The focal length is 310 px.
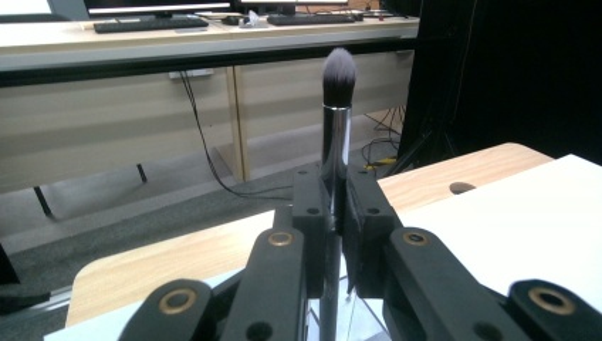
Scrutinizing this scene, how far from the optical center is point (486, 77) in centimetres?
125.8

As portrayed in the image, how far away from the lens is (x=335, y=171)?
0.299 ft

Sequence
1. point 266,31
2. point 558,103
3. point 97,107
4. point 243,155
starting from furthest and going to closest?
1. point 243,155
2. point 266,31
3. point 97,107
4. point 558,103

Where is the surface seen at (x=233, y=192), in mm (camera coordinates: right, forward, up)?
(-351, 1589, -113)

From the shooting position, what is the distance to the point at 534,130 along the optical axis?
1113 millimetres

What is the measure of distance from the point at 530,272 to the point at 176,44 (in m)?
1.227

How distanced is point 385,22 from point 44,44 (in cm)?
147.7

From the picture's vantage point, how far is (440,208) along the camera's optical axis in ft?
1.409

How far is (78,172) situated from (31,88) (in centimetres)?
34.3

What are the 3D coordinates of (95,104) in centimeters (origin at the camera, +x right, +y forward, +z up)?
(-76.6, 113.8, 24.6)

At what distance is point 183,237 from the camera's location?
0.400 m

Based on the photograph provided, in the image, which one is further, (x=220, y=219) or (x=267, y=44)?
(x=220, y=219)

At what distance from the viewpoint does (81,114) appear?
1.131 m

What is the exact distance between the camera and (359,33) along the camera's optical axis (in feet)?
4.918

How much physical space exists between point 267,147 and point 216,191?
507 millimetres

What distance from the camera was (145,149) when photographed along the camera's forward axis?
1304 millimetres

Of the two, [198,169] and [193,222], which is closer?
[193,222]
